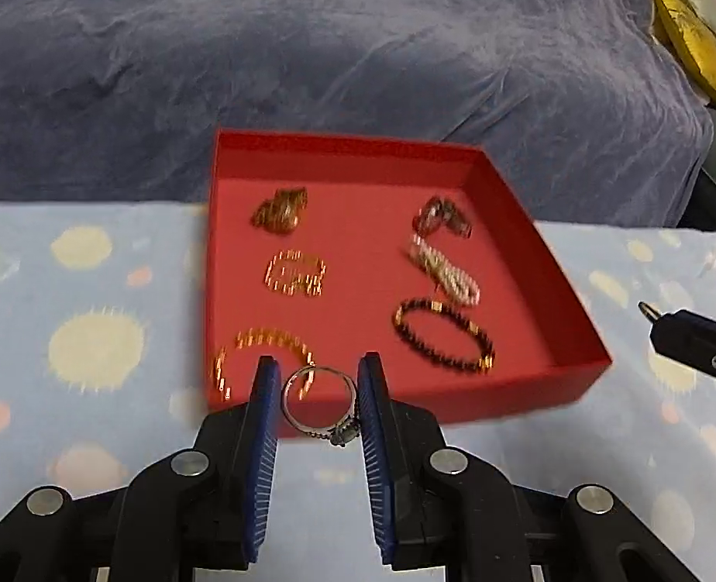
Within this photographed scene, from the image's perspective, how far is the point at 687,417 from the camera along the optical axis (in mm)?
320

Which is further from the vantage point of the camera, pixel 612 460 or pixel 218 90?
pixel 218 90

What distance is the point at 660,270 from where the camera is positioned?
17.93 inches

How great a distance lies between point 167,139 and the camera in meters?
0.733

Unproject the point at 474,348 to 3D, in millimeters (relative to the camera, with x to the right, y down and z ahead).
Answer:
(81, 40, 326)

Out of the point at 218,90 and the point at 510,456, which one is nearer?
the point at 510,456

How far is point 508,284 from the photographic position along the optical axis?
0.376m

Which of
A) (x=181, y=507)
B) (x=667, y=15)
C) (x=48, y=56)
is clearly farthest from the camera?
(x=667, y=15)

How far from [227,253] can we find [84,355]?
129 millimetres

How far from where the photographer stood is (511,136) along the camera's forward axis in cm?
86.3

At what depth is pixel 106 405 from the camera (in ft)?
0.779

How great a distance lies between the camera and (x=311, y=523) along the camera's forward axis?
0.225 metres

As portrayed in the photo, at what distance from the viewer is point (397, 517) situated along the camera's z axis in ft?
0.227

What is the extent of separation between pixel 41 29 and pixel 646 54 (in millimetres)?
1456

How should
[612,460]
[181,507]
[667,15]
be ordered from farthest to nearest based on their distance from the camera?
1. [667,15]
2. [612,460]
3. [181,507]

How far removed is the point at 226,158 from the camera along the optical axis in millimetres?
376

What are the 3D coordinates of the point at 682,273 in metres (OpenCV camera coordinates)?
(0.373, -0.012, 0.460)

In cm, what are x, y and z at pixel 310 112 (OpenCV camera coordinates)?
(-7.7, -29.7, 76.1)

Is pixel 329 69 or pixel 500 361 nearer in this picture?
pixel 500 361

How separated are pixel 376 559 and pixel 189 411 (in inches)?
5.08

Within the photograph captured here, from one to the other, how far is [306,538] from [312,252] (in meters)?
0.208

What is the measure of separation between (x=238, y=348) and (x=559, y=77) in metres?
0.887

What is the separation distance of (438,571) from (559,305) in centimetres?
19.8
